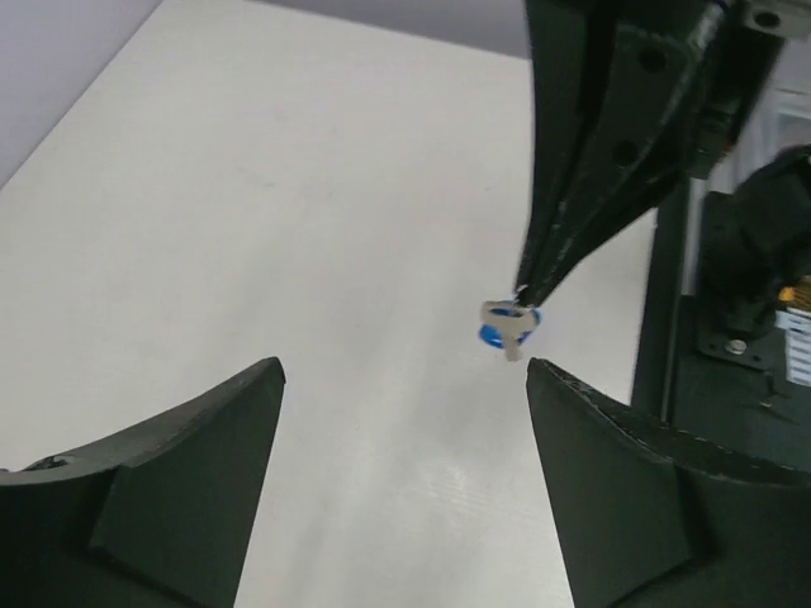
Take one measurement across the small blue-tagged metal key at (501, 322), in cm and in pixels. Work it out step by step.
Actual size ≈ 2.8 cm
Opposite edges: (480, 311), (528, 338)
Size in pixels = √((528 - 480)² + (338 - 311)²) = 55 px
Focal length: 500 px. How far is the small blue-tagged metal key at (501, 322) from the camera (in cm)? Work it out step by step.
Depth = focal length × actual size / size in pixels = 500 × 2.8 / 55 = 25.5 cm
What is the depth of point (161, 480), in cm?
7.9
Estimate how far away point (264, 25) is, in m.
0.676
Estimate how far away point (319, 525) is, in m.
0.406
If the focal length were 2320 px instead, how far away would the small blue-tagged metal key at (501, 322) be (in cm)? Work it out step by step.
Depth = focal length × actual size / size in pixels = 2320 × 2.8 / 55 = 118.1 cm
